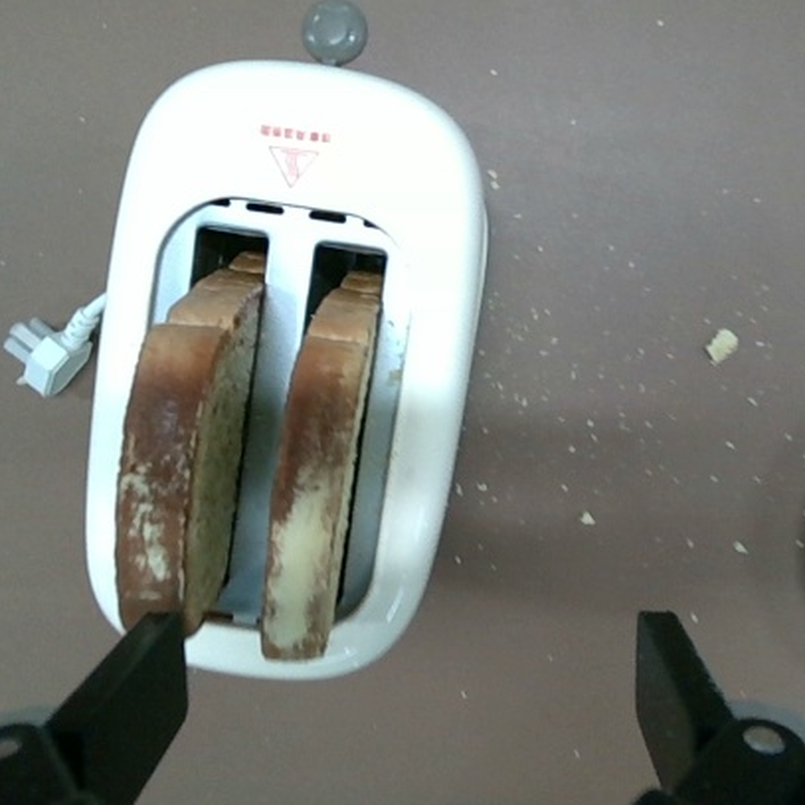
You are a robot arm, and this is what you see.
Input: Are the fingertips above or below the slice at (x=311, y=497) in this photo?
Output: Below.
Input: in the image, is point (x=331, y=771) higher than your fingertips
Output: No.
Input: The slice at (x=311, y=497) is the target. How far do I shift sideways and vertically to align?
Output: Left: 0.028 metres; up: 0.019 metres.
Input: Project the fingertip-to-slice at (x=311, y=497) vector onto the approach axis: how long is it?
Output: 0.033 metres.
